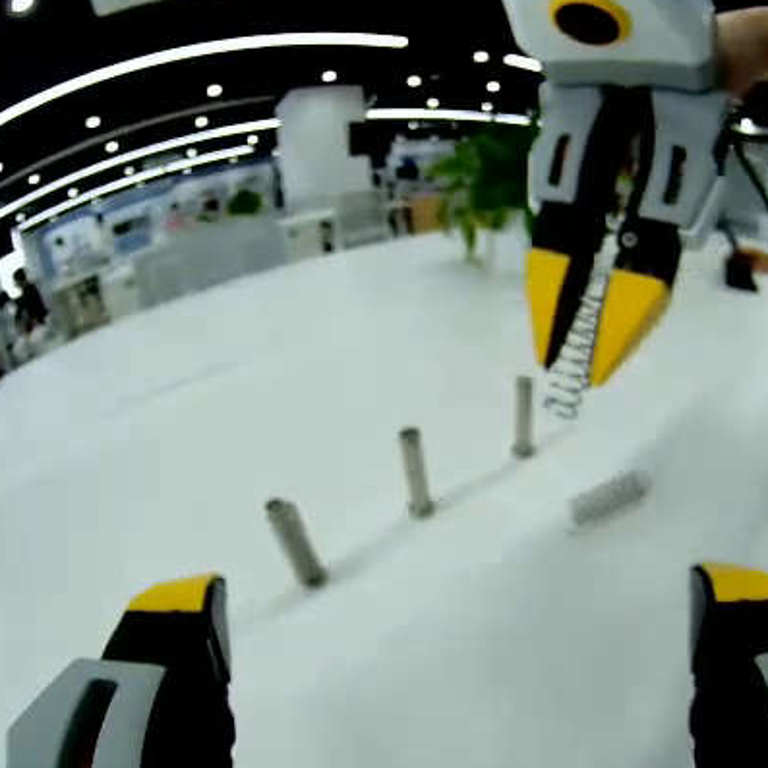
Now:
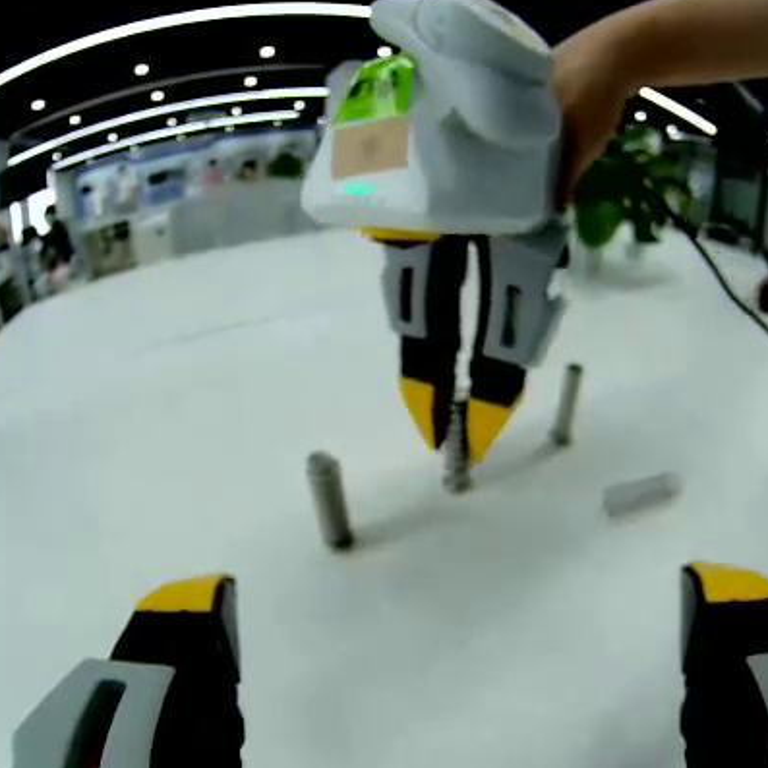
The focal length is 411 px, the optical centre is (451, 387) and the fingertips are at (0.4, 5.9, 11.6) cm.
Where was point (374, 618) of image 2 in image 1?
[351, 646]
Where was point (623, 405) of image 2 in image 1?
[584, 409]
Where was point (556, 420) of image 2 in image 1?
[514, 434]
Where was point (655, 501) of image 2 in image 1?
[625, 503]
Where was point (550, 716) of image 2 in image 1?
[533, 730]
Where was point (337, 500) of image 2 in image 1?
[301, 539]
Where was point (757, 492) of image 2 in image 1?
[735, 479]
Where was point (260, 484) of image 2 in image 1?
[232, 530]
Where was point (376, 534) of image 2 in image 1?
[345, 568]
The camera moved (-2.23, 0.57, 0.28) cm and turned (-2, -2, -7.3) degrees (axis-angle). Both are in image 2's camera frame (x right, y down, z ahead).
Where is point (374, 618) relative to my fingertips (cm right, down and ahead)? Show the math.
In image 1: (351, 646)
Lens distortion: too large to triangulate
Estimated depth ≈ 16.4 cm
Right of the camera ≈ -3.5 cm
Down from the camera ≈ 10.5 cm
Offset = (right, down, depth) - fingertips = (-3.5, 10.5, 16.4) - (0.4, 5.9, 11.6) = (-3.9, 4.6, 4.8) cm
Between the fingers? no
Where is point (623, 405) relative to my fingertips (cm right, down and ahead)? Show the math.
In image 1: (584, 409)
Lens distortion: too large to triangulate
Estimated depth ≈ 32.3 cm
Right of the camera ≈ 14.4 cm
Down from the camera ≈ 1.5 cm
Offset = (right, down, depth) - fingertips = (14.4, 1.5, 32.3) - (0.4, 5.9, 11.6) = (14.0, -4.4, 20.7) cm
Between the fingers? no
